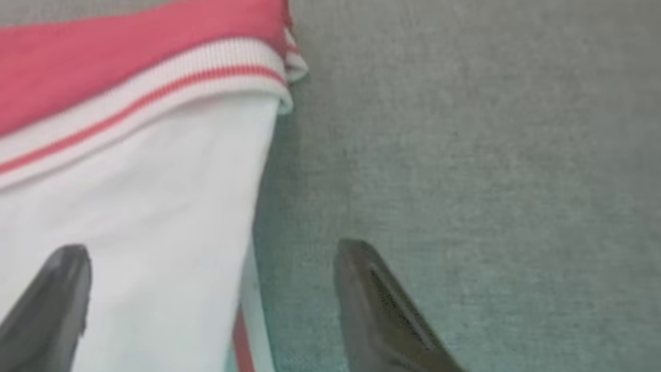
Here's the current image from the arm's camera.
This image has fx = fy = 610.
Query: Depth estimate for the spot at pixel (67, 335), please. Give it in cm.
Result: It's 8.3 centimeters away.
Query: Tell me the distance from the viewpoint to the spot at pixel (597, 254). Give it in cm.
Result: Close to 15.6 centimeters.
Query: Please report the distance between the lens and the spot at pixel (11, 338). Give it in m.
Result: Its depth is about 0.077 meters.
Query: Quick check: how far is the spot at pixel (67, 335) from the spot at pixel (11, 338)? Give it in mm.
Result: They're about 8 millimeters apart.
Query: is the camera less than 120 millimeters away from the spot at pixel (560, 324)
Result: no
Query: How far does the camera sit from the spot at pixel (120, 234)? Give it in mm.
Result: About 130 millimeters.
